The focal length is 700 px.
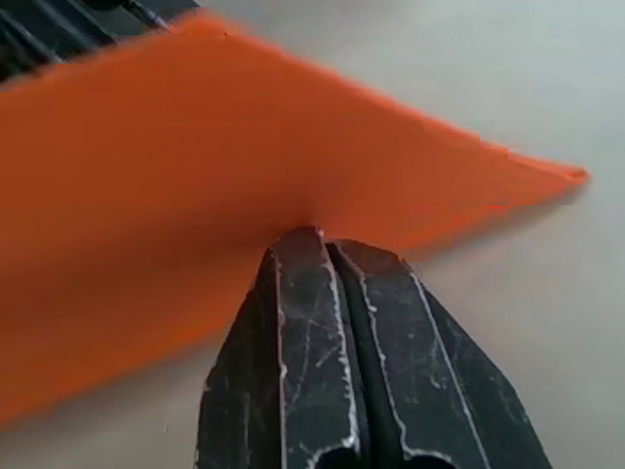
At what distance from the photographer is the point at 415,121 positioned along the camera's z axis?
9.0cm

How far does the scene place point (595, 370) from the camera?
0.355 ft

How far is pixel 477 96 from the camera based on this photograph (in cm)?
13.1

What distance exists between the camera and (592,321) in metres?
0.112

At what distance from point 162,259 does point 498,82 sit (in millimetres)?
76

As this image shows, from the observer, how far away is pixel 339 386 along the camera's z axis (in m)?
0.064

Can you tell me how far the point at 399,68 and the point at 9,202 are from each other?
0.086m

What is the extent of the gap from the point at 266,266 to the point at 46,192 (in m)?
0.027

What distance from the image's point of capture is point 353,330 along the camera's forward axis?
2.81 inches

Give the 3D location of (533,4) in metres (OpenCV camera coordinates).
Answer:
(0.046, -0.047, 0.141)

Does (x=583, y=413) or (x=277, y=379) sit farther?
(x=583, y=413)

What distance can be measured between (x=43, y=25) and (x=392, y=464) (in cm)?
9.1

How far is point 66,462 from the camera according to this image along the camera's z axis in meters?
0.107

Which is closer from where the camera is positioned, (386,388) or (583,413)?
(386,388)

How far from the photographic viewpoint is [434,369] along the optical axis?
0.221 feet

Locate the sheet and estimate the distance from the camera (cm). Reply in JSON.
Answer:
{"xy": [36, 285], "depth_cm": 8.5}

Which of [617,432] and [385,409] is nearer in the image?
[385,409]

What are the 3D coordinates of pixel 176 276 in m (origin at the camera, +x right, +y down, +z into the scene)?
(-0.019, 0.006, 0.097)
